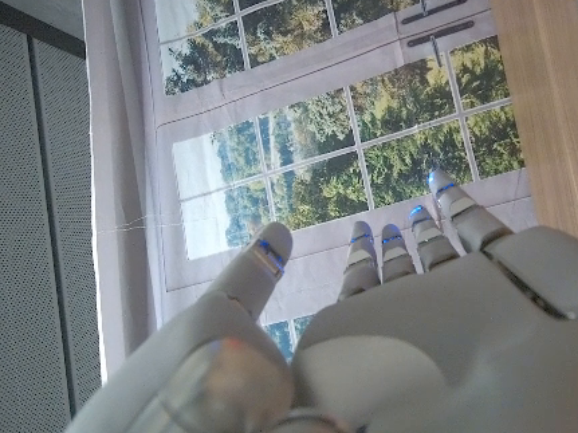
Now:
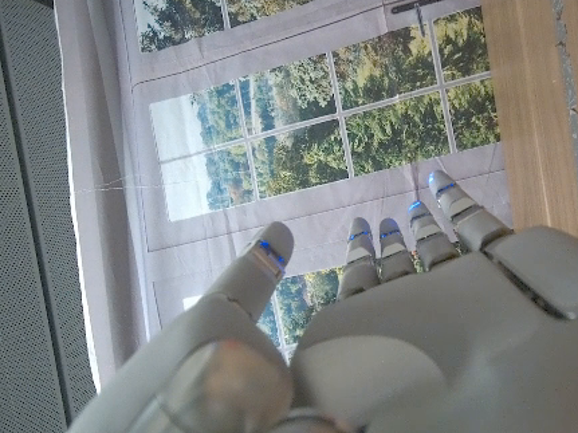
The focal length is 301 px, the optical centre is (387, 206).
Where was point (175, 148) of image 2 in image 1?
[195, 186]
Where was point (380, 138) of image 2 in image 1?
[399, 169]
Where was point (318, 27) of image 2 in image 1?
[335, 63]
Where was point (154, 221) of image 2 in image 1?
[174, 260]
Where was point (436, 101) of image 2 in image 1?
[455, 129]
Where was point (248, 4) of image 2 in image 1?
[268, 45]
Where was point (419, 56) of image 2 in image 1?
[436, 86]
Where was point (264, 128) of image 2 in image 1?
[283, 162]
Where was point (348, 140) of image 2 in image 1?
[366, 171]
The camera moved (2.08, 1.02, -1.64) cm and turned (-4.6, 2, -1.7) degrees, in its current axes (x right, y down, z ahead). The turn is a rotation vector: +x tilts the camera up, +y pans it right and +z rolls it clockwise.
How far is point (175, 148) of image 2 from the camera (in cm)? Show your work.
In image 1: (195, 186)
Lens distortion: small
Without the rotation = (195, 186) rotated by (4.6, -2, 1.7) degrees = (179, 155)
Shift in y = 155 - 148 = 7 px, too small to triangulate
Depth ≈ 63.4 cm
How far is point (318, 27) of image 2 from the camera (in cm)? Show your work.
In image 1: (335, 63)
Lens distortion: small, but non-square pixels can throw off triangulation
Depth ≈ 59.8 cm
